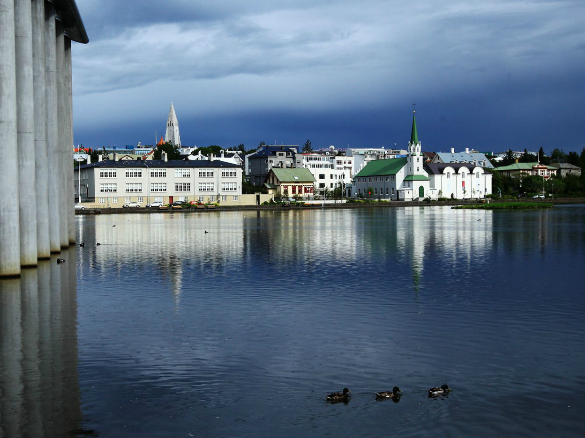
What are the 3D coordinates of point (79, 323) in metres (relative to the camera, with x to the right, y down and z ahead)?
(-5.26, 2.58, 19.37)

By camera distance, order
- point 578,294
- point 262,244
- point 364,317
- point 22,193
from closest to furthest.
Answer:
1. point 364,317
2. point 578,294
3. point 22,193
4. point 262,244

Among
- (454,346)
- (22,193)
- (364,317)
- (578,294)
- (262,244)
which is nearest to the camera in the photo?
(454,346)

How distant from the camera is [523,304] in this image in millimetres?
22389

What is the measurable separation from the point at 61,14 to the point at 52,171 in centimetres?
1003

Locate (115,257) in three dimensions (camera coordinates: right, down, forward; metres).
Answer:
(-9.03, 1.98, 40.11)

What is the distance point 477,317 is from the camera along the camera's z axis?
20134 millimetres

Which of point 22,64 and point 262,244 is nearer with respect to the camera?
point 22,64

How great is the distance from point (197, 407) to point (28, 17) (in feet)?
83.6

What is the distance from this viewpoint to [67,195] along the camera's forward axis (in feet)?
161

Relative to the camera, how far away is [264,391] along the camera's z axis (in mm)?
12726

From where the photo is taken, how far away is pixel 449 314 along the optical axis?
67.8ft

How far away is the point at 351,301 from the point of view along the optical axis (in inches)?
911

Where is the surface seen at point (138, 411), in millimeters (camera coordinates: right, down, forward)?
(-2256, 2820, 11540)

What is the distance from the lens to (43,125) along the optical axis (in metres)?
37.2

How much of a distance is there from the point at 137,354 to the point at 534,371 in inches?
292

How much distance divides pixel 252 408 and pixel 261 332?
626cm

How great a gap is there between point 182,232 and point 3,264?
37.5 meters

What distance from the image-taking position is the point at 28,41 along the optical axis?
32.3m

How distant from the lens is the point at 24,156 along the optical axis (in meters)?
31.5

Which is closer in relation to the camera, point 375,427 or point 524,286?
point 375,427

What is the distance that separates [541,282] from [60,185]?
92.1ft

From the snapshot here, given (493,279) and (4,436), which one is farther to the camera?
(493,279)
